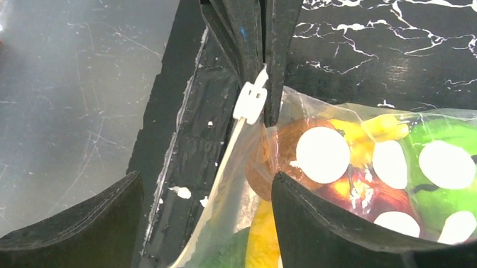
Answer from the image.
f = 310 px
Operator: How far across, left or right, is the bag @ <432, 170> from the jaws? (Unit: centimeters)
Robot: 13 centimeters to the right.
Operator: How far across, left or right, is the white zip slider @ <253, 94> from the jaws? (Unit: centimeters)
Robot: 2 centimeters to the right.
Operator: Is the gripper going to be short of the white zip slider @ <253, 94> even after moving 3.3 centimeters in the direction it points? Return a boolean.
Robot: False
